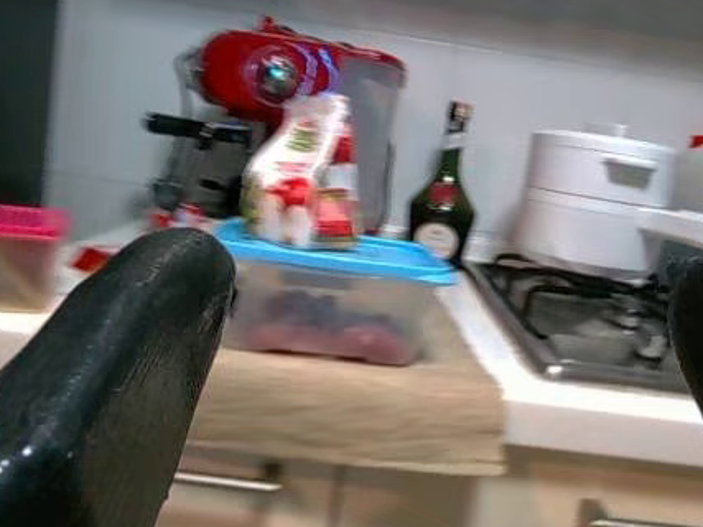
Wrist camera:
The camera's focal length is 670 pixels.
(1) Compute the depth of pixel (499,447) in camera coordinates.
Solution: About 18.1 inches
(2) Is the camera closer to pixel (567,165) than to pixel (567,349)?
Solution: No
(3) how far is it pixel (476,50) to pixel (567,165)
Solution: About 10.3 inches
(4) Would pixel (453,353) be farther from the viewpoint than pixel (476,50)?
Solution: No
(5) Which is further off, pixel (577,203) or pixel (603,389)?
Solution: Pixel (577,203)
